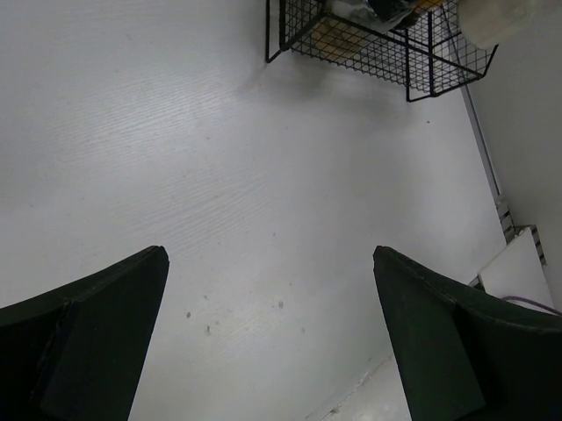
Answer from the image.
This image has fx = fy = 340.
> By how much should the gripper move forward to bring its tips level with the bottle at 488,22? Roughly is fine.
~29 cm
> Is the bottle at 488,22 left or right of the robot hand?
Right
